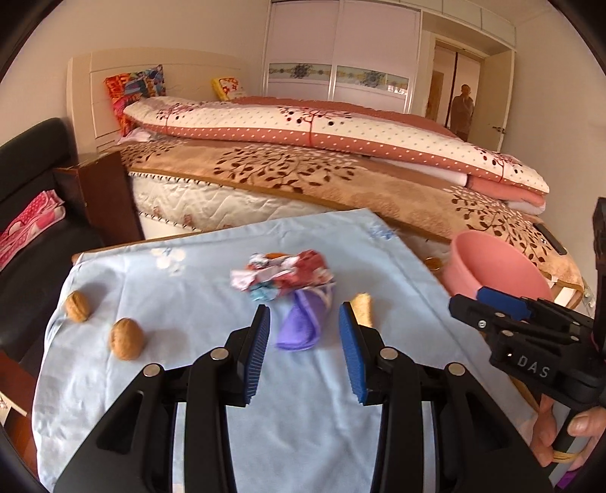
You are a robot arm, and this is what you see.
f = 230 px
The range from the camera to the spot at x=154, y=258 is 24.9 cm.
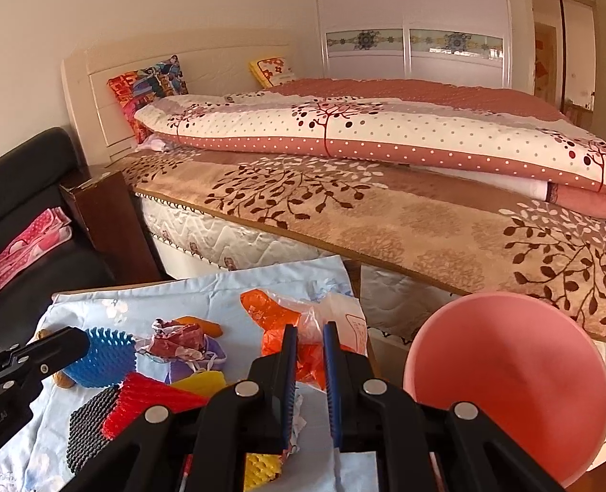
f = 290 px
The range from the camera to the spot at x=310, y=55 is 230.8 cm.
